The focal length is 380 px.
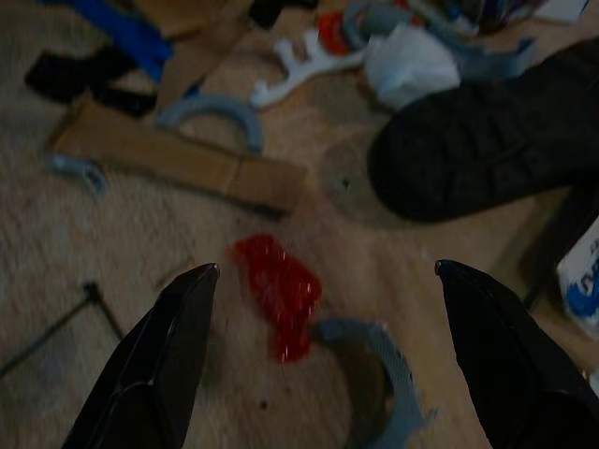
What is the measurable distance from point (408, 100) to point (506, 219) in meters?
0.092

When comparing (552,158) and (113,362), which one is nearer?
(113,362)

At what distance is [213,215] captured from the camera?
21.5 cm

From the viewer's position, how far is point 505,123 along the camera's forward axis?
0.667ft

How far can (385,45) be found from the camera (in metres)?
0.226

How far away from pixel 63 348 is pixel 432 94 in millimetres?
232

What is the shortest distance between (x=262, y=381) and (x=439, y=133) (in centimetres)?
15.7

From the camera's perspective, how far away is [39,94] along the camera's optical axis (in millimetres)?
238

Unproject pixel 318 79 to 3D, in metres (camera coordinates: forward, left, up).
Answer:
(0.267, -0.014, 0.098)

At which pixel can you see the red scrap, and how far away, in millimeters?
(277, 289), 195 millimeters

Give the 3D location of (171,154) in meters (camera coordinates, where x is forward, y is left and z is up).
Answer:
(0.222, 0.074, 0.038)

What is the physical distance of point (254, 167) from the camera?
0.734 ft

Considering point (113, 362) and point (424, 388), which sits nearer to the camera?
point (113, 362)

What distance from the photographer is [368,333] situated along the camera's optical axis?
175mm

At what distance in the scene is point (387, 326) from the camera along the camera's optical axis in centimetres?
19.6

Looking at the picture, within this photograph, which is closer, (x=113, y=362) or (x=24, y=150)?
(x=113, y=362)

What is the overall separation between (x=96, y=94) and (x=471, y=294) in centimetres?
24.6

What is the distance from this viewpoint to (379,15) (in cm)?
26.0
